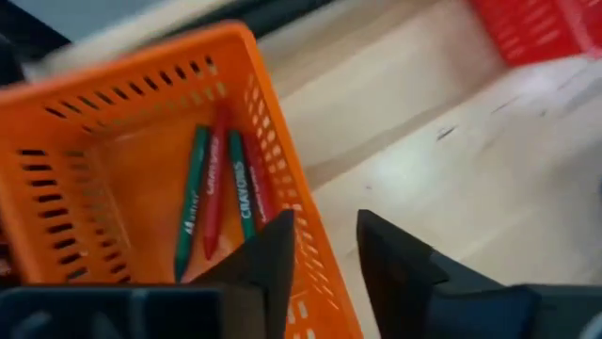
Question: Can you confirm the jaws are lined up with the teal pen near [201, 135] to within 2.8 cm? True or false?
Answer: False

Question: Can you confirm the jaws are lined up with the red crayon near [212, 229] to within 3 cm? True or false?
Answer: False

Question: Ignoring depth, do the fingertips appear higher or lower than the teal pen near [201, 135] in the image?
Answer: In the image, the fingertips appear lower than the teal pen near [201, 135].

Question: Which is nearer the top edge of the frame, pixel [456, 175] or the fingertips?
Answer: Pixel [456, 175] is closer to the top edge than the fingertips.

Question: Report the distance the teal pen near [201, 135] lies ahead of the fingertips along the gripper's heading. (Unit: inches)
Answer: I'd say 2.8 in.

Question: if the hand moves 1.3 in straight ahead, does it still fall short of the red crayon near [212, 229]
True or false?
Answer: True

